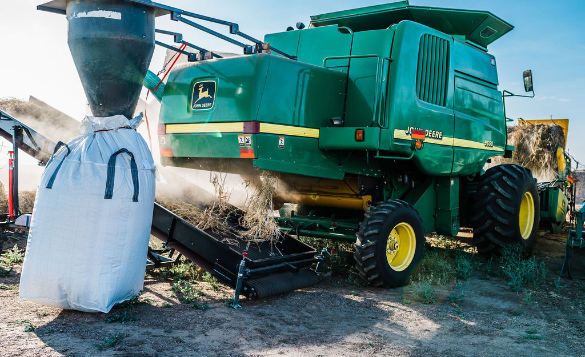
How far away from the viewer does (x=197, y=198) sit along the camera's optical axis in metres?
5.56

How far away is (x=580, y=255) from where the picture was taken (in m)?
5.85

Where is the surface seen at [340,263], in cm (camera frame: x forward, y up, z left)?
(610, -104, -59)

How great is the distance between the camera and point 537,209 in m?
7.43

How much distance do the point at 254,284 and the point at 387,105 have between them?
2.35m

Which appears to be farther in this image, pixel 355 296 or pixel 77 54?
pixel 355 296

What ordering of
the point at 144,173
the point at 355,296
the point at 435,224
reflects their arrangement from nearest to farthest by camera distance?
the point at 144,173 < the point at 355,296 < the point at 435,224

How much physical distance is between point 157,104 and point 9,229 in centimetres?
373

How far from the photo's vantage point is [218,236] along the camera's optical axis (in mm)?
4875

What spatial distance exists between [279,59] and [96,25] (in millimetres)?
1645

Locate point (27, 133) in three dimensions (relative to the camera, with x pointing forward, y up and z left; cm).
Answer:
(618, 56, 332)

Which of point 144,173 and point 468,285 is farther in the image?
point 468,285

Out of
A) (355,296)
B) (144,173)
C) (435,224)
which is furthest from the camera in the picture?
(435,224)

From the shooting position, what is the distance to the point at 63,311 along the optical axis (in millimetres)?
3922

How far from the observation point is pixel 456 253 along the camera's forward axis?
23.9 feet

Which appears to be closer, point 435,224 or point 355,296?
point 355,296

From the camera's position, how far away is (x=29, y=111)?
23.6 feet

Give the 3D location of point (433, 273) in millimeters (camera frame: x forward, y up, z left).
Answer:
(5934, -1145, -1689)

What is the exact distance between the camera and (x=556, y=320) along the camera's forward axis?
4406mm

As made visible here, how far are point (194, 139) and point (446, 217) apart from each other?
11.2ft

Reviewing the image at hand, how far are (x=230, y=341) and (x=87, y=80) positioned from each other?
8.07 ft

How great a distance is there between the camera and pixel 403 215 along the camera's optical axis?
538 centimetres

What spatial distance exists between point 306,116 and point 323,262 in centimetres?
154
